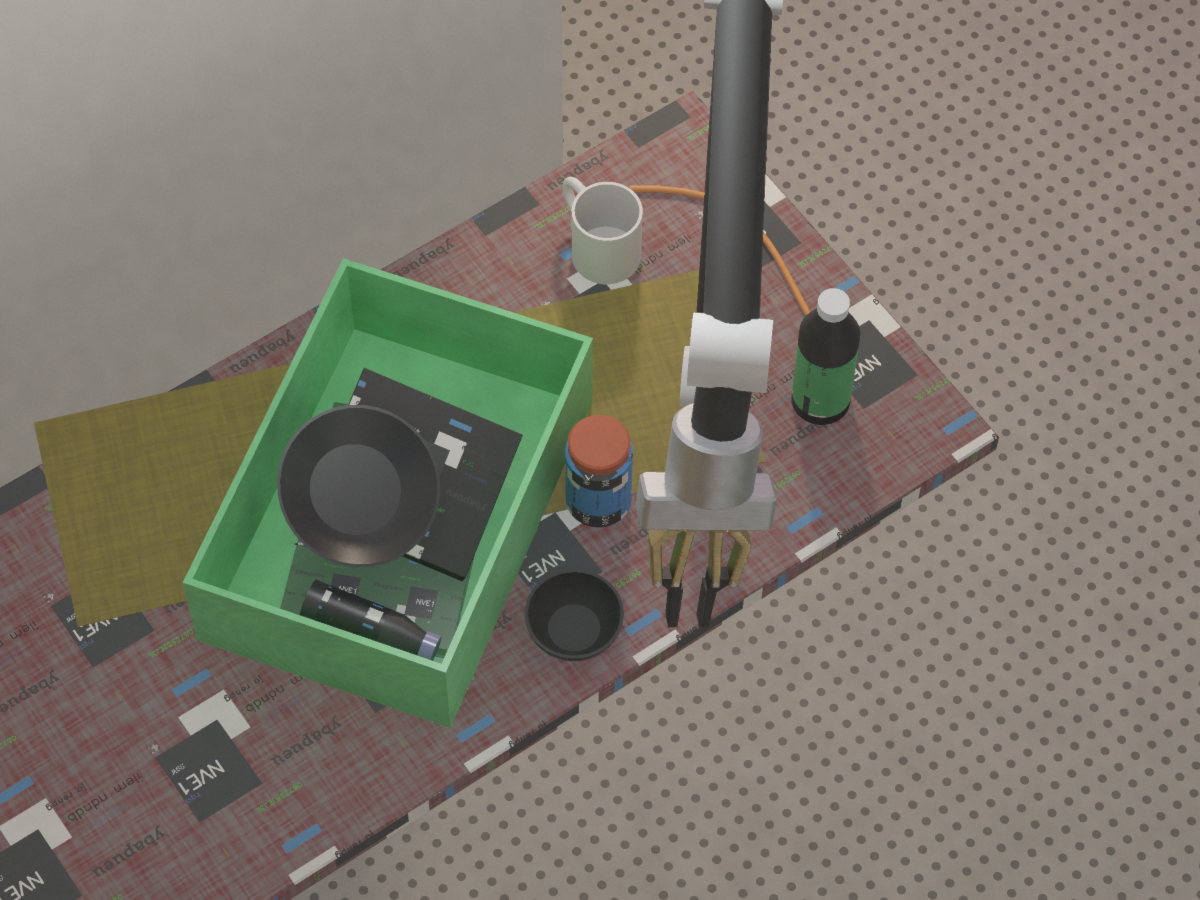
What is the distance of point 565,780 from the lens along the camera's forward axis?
380.1 centimetres

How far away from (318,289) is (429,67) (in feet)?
1.137

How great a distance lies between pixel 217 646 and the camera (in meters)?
2.942

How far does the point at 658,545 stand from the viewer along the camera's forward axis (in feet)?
8.225

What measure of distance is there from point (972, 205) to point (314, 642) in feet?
5.445

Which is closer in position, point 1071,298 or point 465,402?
point 465,402

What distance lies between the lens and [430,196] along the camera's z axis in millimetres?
3636

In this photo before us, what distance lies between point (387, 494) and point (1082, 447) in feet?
4.558

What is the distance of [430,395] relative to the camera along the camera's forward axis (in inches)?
121.26

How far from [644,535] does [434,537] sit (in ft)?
0.700

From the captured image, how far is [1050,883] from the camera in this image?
3.738 metres

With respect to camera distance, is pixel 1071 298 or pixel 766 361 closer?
pixel 766 361

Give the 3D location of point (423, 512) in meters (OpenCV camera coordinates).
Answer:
(-0.166, 0.059, 2.917)

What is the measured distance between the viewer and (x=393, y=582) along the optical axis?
9.692 feet

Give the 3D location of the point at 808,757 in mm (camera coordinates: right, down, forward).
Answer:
(257, 379, 3818)

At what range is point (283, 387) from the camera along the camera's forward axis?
9.670 ft

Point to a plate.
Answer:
(358, 486)

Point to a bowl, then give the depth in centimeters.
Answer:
[574, 615], 295.9 centimeters

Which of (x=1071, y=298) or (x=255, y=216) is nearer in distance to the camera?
(x=255, y=216)
